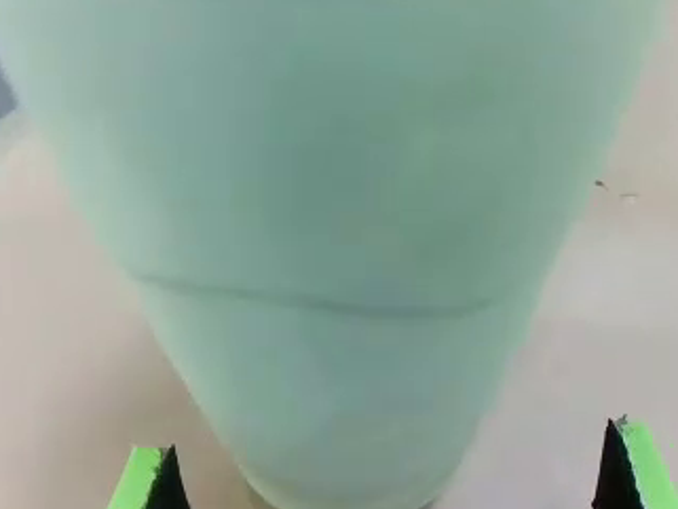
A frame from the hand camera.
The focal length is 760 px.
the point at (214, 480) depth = 18.8 cm
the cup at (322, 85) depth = 5.7 cm
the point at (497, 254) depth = 8.5 cm
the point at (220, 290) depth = 8.5 cm
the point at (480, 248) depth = 8.2 cm
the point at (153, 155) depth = 6.7 cm
